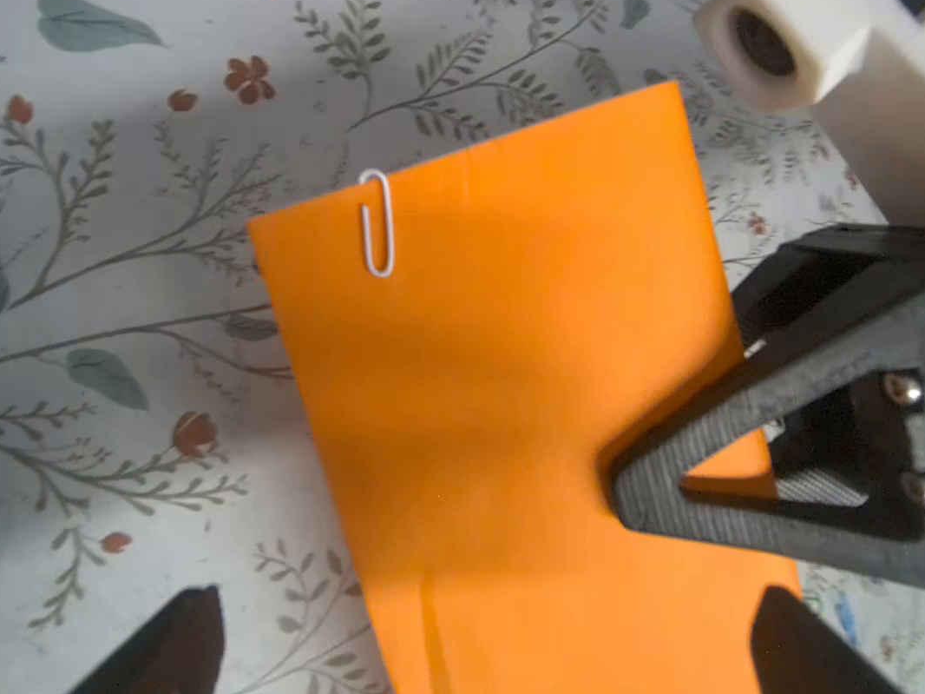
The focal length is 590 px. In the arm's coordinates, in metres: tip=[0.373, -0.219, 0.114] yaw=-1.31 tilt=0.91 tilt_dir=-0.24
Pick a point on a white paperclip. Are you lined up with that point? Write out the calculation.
White paperclip: pixel (377, 224)
Spot straight below the gripper: (370, 575)
Gap right in the picture ≈ -0.011 m
Gap up in the picture ≈ 0.070 m
Picture right, in the arm's axes = (cos(yaw), sin(yaw)) = (cos(-1.31), sin(-1.31)) = (0.258, -0.966)
Picture up, in the arm's axes = (-sin(yaw), cos(yaw)) = (0.966, 0.258)
Move = gap right · picture right + gap up · picture up = -0.011 · (0.258, -0.966) + 0.070 · (0.966, 0.258) = (0.065, 0.029) m
Target = tip + move = (0.373, -0.219) + (0.065, 0.029) = (0.438, -0.190) m
Length of the move = √(0.065² + 0.029²) = 0.071 m
Lined up (within 0.02 m)? 0.071 ≥ 0.02, so no
